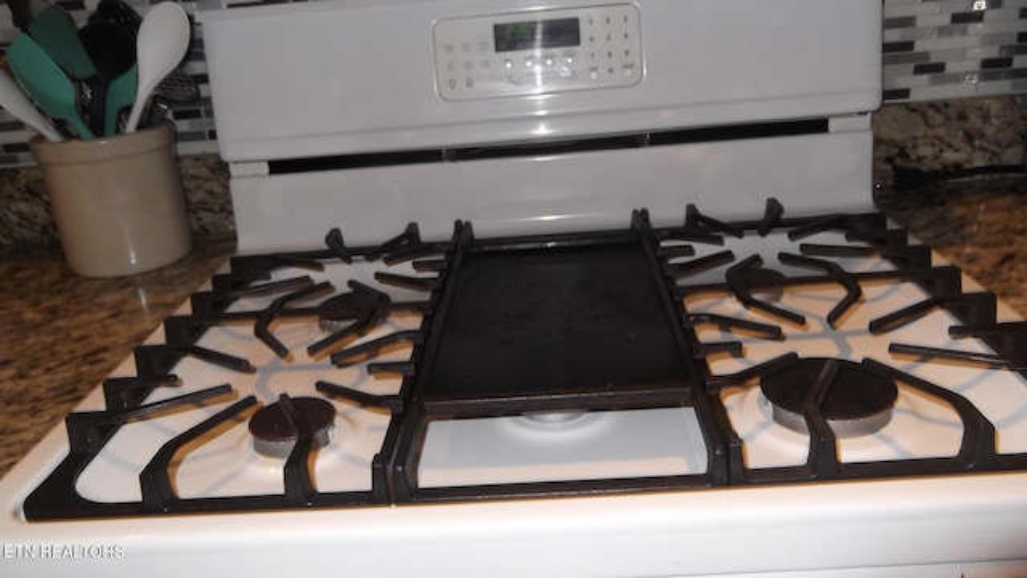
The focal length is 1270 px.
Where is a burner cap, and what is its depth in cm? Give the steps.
Position in the image: (840, 402)
Opposite edges: (761, 389), (894, 403)
Size in pixels = sqrt((894 - 761)^2 + (403 - 389)^2) = 134 px
Actual size: about 10.6 cm
Distance = focal length * actual size / size in pixels = 1270 * 10.6 / 134 = 100.5 cm
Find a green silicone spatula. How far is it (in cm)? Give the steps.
Position in the image: (45, 82)
Opposite edges: (13, 42), (87, 137)
Size in pixels = sqrt((87 - 13)^2 + (137 - 42)^2) = 120 px
Actual size: about 13.3 cm
Distance = focal length * actual size / size in pixels = 1270 * 13.3 / 120 = 140.8 cm
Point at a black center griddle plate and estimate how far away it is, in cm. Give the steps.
Position in the image: (554, 331)
Opposite edges: (442, 341), (673, 321)
Size in pixels = sqrt((673 - 442)^2 + (341 - 321)^2) = 232 px
Actual size: about 21.0 cm
Distance = focal length * actual size / size in pixels = 1270 * 21.0 / 232 = 115.0 cm
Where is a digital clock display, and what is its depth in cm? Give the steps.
Position in the image: (538, 34)
Opposite edges: (496, 37), (580, 31)
Size in pixels = sqrt((580 - 496)^2 + (37 - 31)^2) = 84 px
Actual size: about 8.9 cm
Distance = focal length * actual size / size in pixels = 1270 * 8.9 / 84 = 134.6 cm
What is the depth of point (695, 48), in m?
1.36
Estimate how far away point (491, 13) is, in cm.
135.4
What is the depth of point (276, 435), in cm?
101.4
